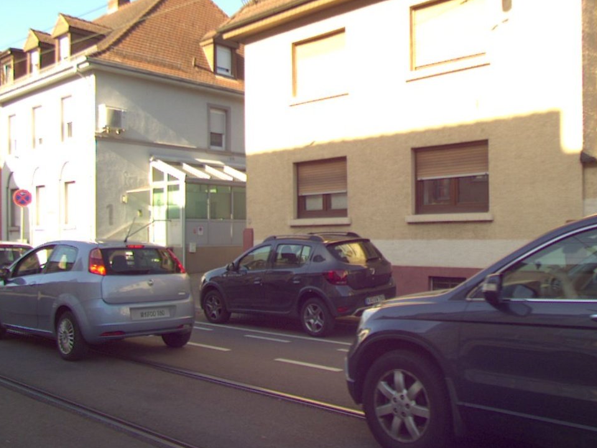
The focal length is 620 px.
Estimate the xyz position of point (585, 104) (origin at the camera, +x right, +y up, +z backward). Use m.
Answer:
(5.01, 2.01, -10.48)

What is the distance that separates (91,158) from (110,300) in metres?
16.6

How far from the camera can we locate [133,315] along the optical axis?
7667 millimetres

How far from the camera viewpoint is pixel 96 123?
23031 millimetres

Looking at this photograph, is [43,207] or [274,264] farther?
[43,207]

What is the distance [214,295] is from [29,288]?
140 inches

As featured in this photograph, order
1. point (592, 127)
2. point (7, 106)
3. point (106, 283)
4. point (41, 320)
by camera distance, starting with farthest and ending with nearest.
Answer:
point (7, 106) > point (592, 127) > point (41, 320) > point (106, 283)

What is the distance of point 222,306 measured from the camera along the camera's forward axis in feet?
37.6

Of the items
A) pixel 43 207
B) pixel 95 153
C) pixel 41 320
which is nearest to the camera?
pixel 41 320

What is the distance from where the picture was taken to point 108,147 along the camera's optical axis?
23.4m

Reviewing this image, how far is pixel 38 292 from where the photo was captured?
8218 millimetres

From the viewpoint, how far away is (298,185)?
51.0ft

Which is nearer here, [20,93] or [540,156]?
[540,156]

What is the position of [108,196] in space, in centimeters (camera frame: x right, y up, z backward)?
(-690, 95, -2325)

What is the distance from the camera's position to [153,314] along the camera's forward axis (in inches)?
310

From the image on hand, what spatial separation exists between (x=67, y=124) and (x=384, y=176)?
16.2m

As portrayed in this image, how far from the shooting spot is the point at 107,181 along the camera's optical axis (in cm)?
2329

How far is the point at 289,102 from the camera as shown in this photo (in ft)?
50.7

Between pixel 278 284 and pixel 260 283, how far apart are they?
508 mm

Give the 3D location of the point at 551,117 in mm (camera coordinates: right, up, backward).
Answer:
(4519, 1835, -10753)

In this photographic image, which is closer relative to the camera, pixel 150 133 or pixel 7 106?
pixel 150 133

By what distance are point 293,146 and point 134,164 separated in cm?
1047

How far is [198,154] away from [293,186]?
1140cm
